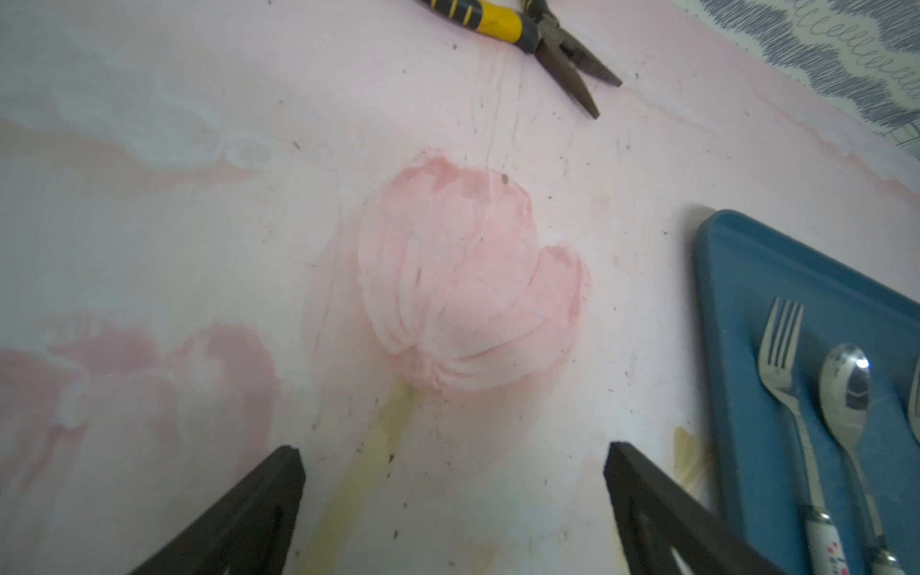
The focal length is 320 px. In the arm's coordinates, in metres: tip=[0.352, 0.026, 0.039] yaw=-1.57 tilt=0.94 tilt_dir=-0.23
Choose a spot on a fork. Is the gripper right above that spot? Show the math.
Fork: at (781, 332)
Spot straight below the gripper: (437, 460)
Offset right in the image ≈ 0.193 m
Offset up in the image ≈ 0.056 m
Image right, in the arm's axes = (cos(yaw), sin(yaw)) = (cos(-1.57), sin(-1.57)) = (0.001, -1.000)
Image up, in the arm's axes = (-sin(yaw), cos(yaw)) = (1.000, 0.001)
Move = offset right × image right + offset up × image up = 0.193 × (0.001, -1.000) + 0.056 × (1.000, 0.001) = (0.056, -0.193) m
Target = tip + move = (0.352, 0.026) + (0.056, -0.193) = (0.408, -0.167) m
Distance to move = √(0.056² + (-0.193)²) = 0.201 m
Lined up (within 0.02 m)? 0.201 ≥ 0.02, so no
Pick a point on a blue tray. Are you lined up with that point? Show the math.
Blue tray: at (755, 264)
Spot straight below the gripper: (437, 460)
Offset right in the image ≈ 0.208 m
Offset up in the image ≈ 0.102 m
Image right, in the arm's axes = (cos(yaw), sin(yaw)) = (cos(-1.57), sin(-1.57)) = (0.001, -1.000)
Image up, in the arm's axes = (-sin(yaw), cos(yaw)) = (1.000, 0.001)
Move = offset right × image right + offset up × image up = 0.208 × (0.001, -1.000) + 0.102 × (1.000, 0.001) = (0.102, -0.208) m
Target = tip + move = (0.352, 0.026) + (0.102, -0.208) = (0.454, -0.182) m
Distance to move = √(0.102² + (-0.208)²) = 0.232 m
Lined up (within 0.02 m)? 0.232 ≥ 0.02, so no
